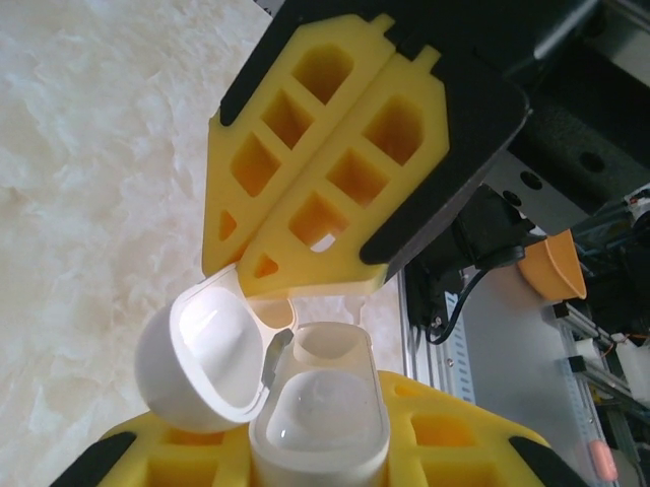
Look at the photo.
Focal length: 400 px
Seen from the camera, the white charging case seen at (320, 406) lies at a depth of 3 inches.
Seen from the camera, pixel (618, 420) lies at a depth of 35 inches.
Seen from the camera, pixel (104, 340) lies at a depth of 9 inches.
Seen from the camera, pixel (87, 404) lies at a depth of 8 inches.
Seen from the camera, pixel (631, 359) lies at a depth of 37 inches.
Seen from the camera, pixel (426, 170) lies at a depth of 3 inches.
